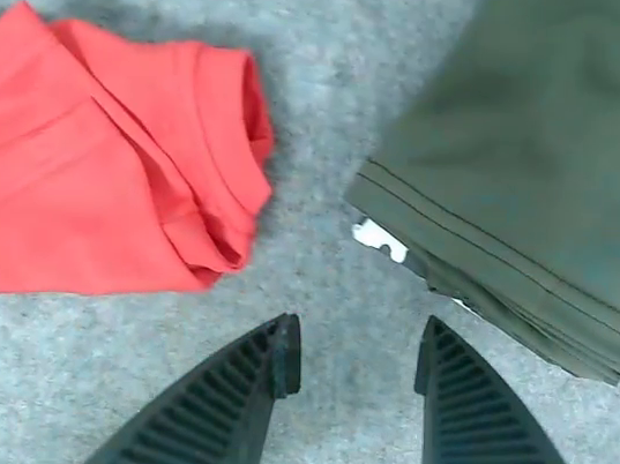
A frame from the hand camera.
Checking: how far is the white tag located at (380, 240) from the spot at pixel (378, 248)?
0.6 cm
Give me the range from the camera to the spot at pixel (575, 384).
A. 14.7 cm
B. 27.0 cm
B
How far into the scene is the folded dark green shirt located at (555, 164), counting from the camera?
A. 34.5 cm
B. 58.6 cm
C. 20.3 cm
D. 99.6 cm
C
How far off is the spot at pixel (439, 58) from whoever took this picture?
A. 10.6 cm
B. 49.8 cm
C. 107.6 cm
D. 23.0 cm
D
